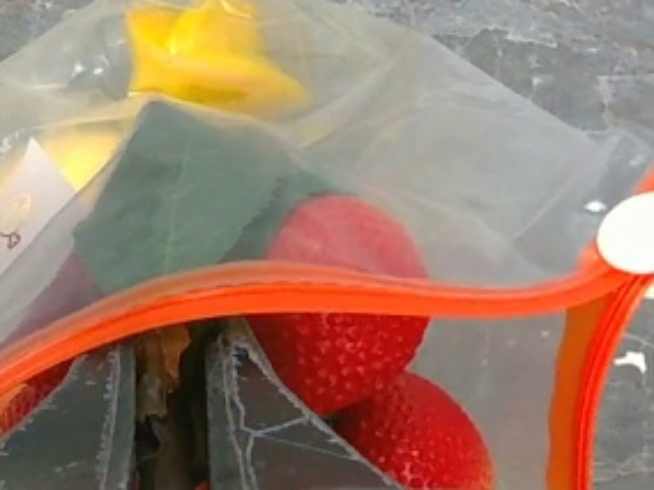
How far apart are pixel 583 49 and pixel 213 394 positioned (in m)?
0.312

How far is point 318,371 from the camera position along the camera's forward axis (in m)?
0.144

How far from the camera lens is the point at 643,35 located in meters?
0.383

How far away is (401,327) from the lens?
150mm

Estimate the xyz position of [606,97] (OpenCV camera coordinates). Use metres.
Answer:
(0.109, -0.058, 0.372)

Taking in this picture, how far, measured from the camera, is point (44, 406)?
0.096 metres

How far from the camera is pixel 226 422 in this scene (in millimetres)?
95

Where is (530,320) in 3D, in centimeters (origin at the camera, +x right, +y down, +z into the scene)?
(7.2, 2.7, 34.0)

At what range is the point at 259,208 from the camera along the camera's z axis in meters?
0.149

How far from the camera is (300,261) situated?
144 millimetres

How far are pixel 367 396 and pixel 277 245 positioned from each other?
29 mm

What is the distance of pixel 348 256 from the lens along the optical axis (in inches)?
5.85

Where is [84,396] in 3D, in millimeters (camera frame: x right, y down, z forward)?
(-28, 17, 100)

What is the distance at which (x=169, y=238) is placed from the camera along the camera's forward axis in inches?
5.64
